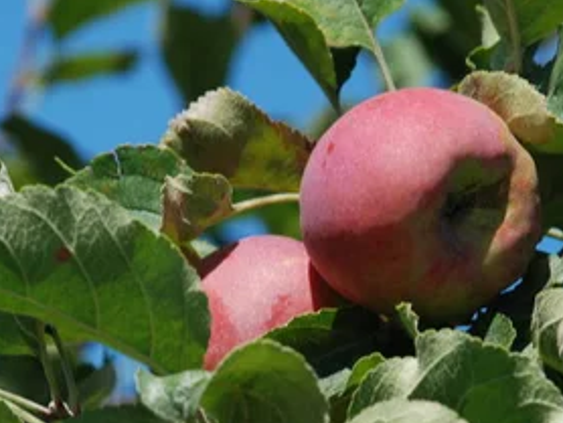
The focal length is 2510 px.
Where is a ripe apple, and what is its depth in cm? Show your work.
Location: (420, 205)
Edges: (302, 183), (539, 227)
Size in the image = √((539 − 302)² + (227 − 183)²) = 241 px
Real size ≈ 6.4 cm
Distance from the camera = focal length × real size ÷ size in the image = 2510 × 6.4 ÷ 241 = 66.7 cm
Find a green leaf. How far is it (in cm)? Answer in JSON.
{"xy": [73, 272], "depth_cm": 62.8}
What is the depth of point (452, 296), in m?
0.67
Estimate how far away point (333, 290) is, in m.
0.69
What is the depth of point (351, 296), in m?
0.68
